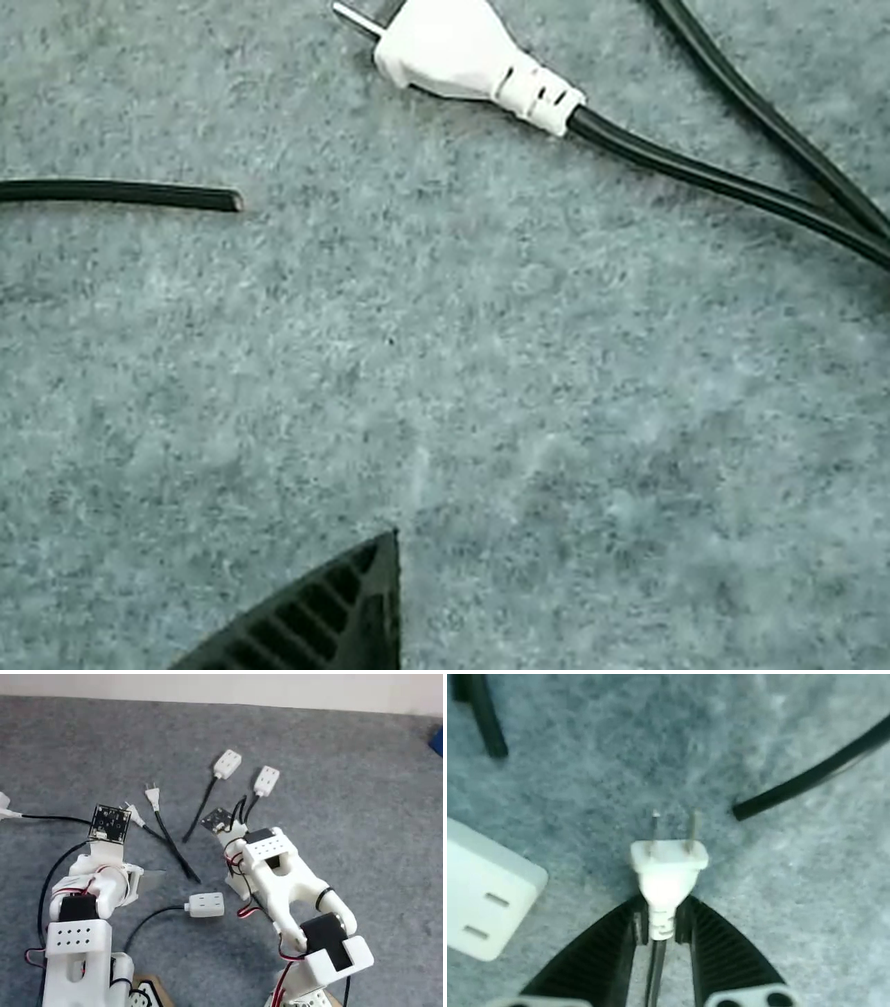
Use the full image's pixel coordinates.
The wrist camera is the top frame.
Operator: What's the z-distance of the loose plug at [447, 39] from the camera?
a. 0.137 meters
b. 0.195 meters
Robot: b.
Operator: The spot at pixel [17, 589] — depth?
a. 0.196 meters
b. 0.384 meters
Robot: a.
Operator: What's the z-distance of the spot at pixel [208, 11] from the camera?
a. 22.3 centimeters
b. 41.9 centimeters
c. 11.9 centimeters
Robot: a.
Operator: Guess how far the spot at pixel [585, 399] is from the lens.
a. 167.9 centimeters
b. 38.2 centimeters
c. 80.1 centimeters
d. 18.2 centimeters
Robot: d.
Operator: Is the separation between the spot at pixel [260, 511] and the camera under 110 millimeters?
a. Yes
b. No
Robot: b.
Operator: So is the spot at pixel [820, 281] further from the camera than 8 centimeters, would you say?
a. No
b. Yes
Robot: b.
